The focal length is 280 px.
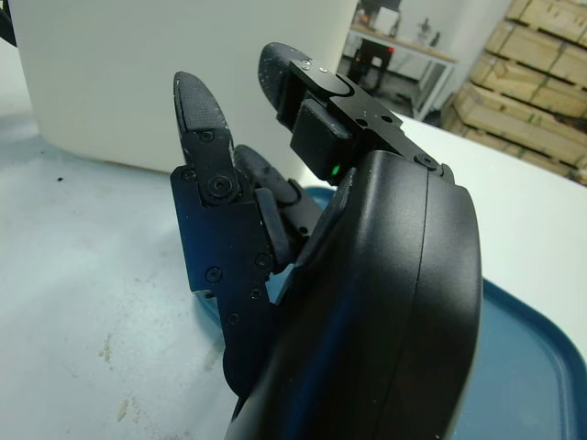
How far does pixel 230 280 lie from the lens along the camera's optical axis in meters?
0.074

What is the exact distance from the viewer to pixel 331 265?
2.46 inches

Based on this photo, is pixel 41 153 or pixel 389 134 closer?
pixel 389 134

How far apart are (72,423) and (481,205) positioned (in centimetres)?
37.6

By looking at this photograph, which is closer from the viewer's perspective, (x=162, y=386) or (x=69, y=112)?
(x=162, y=386)

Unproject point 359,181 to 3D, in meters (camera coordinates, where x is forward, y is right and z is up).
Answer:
(0.072, 0.020, 0.009)

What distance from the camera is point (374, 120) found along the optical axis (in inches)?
3.70

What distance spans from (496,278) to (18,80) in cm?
50.5

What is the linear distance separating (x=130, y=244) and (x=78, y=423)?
0.316ft

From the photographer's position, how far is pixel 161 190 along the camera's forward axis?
0.218 metres

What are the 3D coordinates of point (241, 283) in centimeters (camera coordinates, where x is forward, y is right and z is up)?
(7.4, -1.1, -1.8)

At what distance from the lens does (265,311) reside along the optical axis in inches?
2.89

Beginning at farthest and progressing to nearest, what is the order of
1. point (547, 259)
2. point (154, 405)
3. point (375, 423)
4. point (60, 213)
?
point (547, 259)
point (60, 213)
point (154, 405)
point (375, 423)

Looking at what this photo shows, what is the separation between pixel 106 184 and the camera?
0.209 meters

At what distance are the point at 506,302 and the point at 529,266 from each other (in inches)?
2.98

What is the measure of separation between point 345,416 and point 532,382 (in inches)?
7.53

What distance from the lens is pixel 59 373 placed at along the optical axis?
121mm

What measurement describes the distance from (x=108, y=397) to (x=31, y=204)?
0.463ft

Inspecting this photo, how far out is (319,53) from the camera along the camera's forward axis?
17.5cm

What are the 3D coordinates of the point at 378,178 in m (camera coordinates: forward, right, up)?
(0.071, 0.024, 0.010)

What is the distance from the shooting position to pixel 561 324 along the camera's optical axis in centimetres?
20.1

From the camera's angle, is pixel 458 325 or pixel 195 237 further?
pixel 195 237

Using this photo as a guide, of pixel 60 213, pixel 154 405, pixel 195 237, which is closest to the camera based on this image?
pixel 195 237
